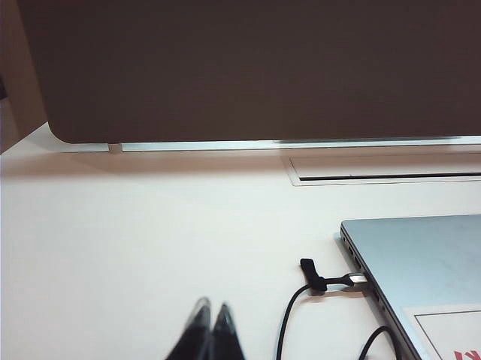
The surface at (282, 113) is 2.9 inches above the table.
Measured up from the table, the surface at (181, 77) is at 5.5 inches.
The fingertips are 6.4 inches off the table.
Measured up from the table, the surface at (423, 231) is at 0.8 inches.
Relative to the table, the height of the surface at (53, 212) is 0.0 inches.
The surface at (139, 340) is 0.0 inches above the table.
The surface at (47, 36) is 8.0 inches above the table.
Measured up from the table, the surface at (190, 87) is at 4.8 inches.
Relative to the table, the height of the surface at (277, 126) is 1.9 inches.
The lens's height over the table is 9.4 inches.
